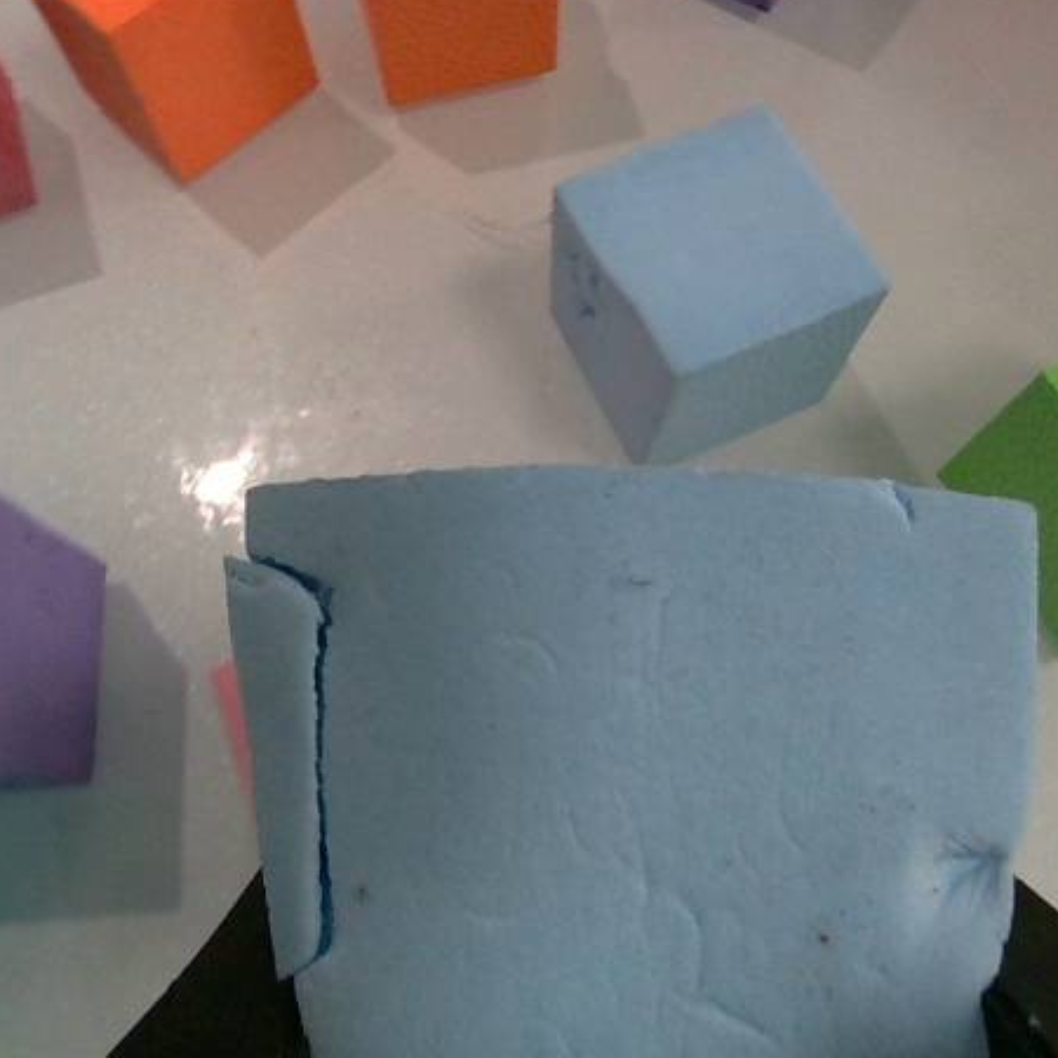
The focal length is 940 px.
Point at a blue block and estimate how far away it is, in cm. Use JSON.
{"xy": [713, 283], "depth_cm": 21.4}
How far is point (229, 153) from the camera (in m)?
0.316
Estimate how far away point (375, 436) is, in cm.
27.8
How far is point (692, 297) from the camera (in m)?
0.213
